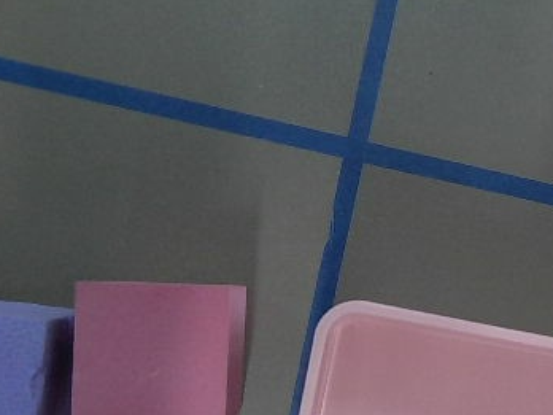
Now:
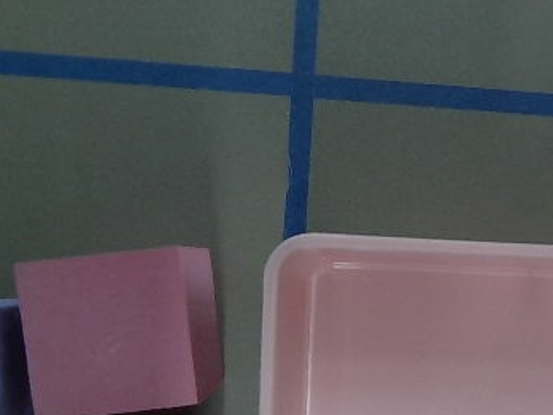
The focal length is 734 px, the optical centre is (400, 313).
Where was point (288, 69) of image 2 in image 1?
[344, 133]
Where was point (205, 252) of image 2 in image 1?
[244, 289]
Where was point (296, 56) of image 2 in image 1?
[353, 123]
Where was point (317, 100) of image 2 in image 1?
[366, 165]
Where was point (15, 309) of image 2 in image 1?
[66, 323]
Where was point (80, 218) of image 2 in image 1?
[130, 241]
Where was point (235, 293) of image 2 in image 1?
[264, 330]
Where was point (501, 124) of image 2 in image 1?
[529, 211]
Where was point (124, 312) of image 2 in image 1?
[170, 341]
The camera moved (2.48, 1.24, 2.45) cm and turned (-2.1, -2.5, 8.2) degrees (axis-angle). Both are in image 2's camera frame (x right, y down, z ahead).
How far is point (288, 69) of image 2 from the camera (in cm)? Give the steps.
Match in image 1: (344, 133)
Lens distortion: small
Without the rotation = (344, 133) rotated by (2.1, 2.5, -8.2) degrees = (348, 113)
Parallax in x = 348 - 288 = 60 px
Pixels from centre = 348 - 400 = -52 px
Depth = (focal length * move right - pixels from centre * move ahead) / parallax = (734 * 2.48 - (-52) * 2.45) / 60 = (1820.32 - (-127.4)) / 60 = 1947.72 / 60 = 32.5 cm
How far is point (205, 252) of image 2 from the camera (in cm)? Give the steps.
Match in image 1: (244, 289)
Lens distortion: small
Without the rotation = (244, 289) rotated by (2.1, 2.5, -8.2) degrees = (273, 283)
Parallax in x = 273 - 205 = 68 px
Pixels from centre = 273 - 400 = -127 px
Depth = (focal length * move right - pixels from centre * move ahead) / parallax = (734 * 2.48 - (-127) * 2.45) / 68 = (1820.32 - (-311.15)) / 68 = 2131.47 / 68 = 31.3 cm
